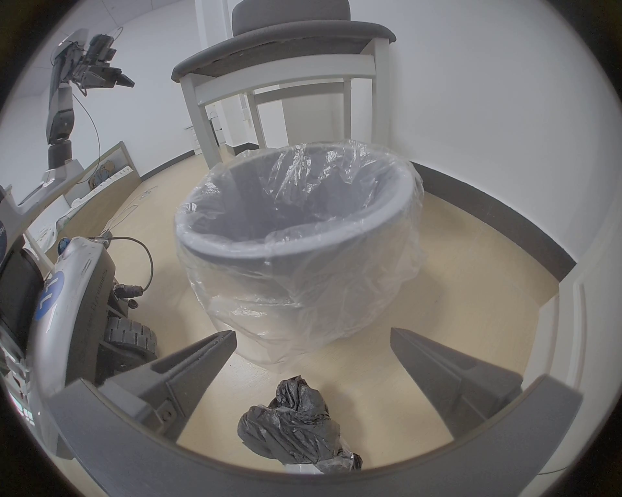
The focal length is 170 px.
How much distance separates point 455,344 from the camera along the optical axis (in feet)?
0.697

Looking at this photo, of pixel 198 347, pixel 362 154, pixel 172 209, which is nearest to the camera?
pixel 198 347

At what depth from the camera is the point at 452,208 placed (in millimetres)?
475

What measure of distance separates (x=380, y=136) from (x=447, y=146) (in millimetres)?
389

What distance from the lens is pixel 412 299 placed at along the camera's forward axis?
290 millimetres

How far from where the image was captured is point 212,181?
17.7cm

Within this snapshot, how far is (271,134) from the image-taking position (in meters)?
0.799

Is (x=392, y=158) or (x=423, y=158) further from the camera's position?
(x=423, y=158)

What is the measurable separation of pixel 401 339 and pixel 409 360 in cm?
1.2

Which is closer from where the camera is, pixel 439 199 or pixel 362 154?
pixel 362 154

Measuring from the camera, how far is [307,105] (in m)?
0.646

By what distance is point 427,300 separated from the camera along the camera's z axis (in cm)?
28.3

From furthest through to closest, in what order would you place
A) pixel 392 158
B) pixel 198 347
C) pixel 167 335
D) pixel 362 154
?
pixel 167 335
pixel 362 154
pixel 392 158
pixel 198 347

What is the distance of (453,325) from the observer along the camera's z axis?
9.32 inches

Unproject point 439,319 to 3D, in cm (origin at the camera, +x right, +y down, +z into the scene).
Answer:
(23.6, 13.2, 25.2)

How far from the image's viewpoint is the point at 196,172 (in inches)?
46.93

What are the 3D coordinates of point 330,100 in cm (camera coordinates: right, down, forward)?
(9.6, -74.6, 67.7)

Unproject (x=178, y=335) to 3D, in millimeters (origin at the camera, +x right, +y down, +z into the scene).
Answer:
(-284, 184, 274)

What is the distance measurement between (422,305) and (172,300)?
1.850 ft

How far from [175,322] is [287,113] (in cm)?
86.7

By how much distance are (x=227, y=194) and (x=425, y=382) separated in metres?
0.243

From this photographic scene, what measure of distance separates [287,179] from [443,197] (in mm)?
601
